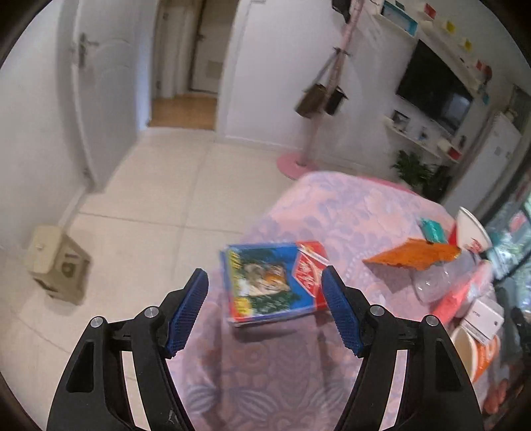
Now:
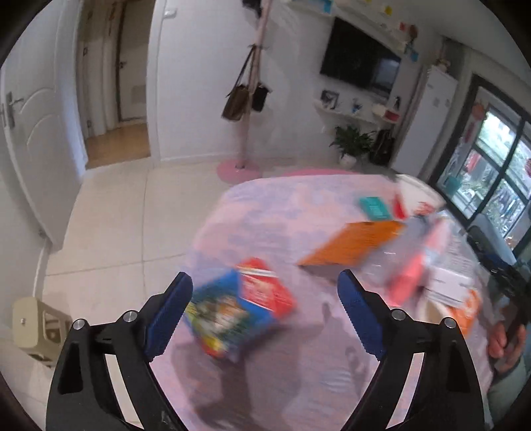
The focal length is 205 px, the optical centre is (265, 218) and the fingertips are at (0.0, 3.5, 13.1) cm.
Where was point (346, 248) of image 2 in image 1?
[406, 259]
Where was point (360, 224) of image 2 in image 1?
[421, 241]
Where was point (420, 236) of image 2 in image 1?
[468, 268]
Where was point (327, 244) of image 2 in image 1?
[390, 251]
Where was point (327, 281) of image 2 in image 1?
[383, 284]
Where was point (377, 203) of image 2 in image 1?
[437, 228]
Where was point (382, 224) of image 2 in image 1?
[440, 246]
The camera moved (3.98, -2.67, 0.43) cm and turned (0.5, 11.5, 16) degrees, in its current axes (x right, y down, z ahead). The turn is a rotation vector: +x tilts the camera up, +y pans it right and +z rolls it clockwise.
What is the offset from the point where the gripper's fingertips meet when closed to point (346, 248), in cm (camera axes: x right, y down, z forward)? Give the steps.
Same point in image 1: (406, 259)
Lens distortion: too large to triangulate
Estimated depth ~ 20.1 cm
Right of the camera ~ 8.5 cm
Down from the camera ~ 3.1 cm
From the fingertips = (right, down, depth) - fingertips = (8.5, 3.1, 20.1) - (0.0, 3.5, 13.1) = (8.5, -0.4, 7.0) cm
Would closing now pinch that exact spot? no
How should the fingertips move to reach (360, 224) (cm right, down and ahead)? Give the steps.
Same point in image 1: (421, 241)
Lens distortion: too large to triangulate
Estimated depth ~ 24.4 cm
Right of the camera ~ 12.2 cm
Down from the camera ~ 0.8 cm
From the fingertips = (right, down, depth) - fingertips = (12.2, 0.8, 24.4) - (0.0, 3.5, 13.1) = (12.2, -2.7, 11.3) cm
Would closing now pinch that exact spot? no
